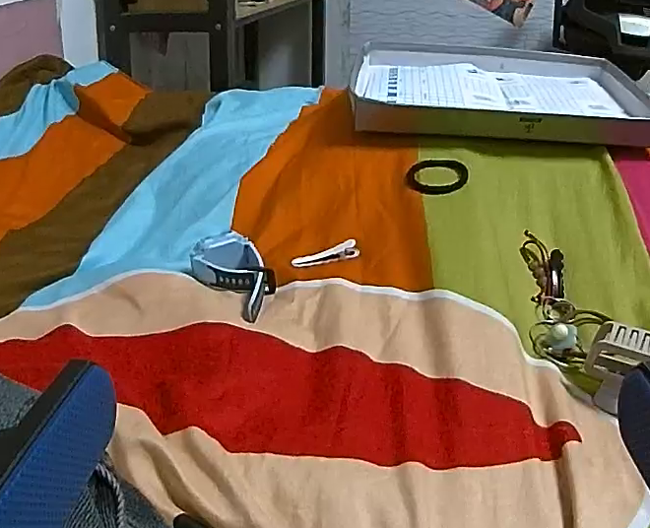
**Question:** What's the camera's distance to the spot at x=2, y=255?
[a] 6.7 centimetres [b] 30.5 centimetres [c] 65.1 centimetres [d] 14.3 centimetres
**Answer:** [c] 65.1 centimetres

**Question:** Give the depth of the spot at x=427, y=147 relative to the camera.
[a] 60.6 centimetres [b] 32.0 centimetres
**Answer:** [a] 60.6 centimetres

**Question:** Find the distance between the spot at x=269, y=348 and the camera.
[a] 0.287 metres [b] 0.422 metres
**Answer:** [b] 0.422 metres

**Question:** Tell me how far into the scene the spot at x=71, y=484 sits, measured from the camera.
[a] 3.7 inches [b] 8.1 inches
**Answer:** [a] 3.7 inches

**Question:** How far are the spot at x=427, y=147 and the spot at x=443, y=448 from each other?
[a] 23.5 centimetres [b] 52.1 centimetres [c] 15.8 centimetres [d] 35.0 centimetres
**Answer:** [d] 35.0 centimetres

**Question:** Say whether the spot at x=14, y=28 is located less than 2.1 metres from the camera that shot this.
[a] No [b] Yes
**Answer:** [b] Yes

